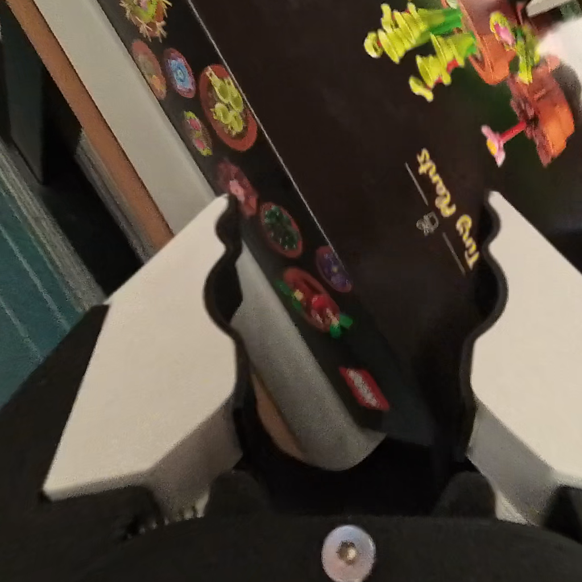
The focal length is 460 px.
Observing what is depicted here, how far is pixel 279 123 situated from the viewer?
14.4 cm

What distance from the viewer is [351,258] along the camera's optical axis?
0.152 m

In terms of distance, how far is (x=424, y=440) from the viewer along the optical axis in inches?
6.92

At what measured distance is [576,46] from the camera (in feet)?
0.765

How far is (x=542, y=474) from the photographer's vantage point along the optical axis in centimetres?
6.1

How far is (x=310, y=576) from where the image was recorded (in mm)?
53

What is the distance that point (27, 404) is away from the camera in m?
0.082

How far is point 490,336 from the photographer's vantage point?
7.9cm

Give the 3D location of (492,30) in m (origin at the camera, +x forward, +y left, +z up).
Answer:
(0.198, -0.100, 0.128)

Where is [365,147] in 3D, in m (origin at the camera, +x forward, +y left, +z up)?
(0.158, -0.028, 0.053)

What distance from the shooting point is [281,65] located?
14.5cm
